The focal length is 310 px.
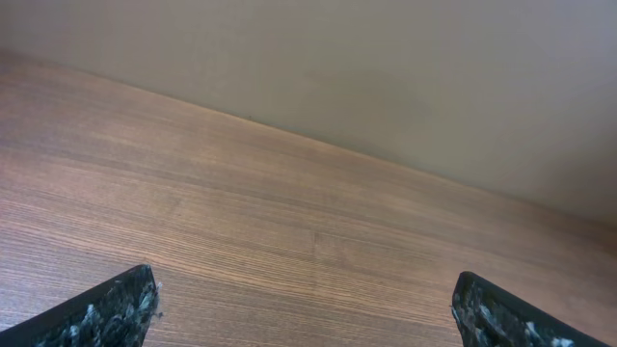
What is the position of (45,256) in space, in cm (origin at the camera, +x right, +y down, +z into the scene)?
(-21.7, 6.8, 25.4)

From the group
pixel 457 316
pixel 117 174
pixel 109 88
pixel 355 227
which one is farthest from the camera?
pixel 109 88

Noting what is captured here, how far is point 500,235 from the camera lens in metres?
0.54

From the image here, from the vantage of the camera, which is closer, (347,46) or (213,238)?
(213,238)

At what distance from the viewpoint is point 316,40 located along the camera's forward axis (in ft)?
1.81

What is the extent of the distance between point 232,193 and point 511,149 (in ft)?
1.96

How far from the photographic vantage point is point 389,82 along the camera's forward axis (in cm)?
59.0

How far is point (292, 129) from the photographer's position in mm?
637

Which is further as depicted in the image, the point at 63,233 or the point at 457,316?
the point at 63,233

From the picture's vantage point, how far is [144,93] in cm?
56.9

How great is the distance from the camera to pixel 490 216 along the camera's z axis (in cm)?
59.3

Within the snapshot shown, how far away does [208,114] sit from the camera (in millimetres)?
577

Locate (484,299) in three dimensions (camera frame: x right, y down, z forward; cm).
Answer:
(4.5, 3.2, 8.0)

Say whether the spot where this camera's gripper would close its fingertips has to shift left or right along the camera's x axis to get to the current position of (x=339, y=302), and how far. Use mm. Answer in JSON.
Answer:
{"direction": "right", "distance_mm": 32}

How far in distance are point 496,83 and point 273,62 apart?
425 mm

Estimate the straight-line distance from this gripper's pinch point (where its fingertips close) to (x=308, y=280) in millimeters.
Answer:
240

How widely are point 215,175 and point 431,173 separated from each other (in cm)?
47.5

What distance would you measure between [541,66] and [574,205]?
1.252 ft

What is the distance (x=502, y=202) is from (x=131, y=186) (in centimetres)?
70.5

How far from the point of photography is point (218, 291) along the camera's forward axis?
10.94 inches

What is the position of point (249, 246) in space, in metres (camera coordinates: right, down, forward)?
(-0.064, 0.077, 0.335)

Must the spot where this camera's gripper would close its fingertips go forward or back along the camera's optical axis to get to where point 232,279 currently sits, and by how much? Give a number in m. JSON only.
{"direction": "forward", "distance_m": 0.198}

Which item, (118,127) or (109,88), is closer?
(118,127)

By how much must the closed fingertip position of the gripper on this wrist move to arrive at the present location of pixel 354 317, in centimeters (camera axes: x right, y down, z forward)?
(4.5, 10.4, 20.5)

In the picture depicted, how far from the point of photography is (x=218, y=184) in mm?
408

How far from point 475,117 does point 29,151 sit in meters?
0.71

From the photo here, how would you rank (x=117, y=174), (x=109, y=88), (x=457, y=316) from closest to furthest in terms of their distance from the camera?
(x=457, y=316)
(x=117, y=174)
(x=109, y=88)
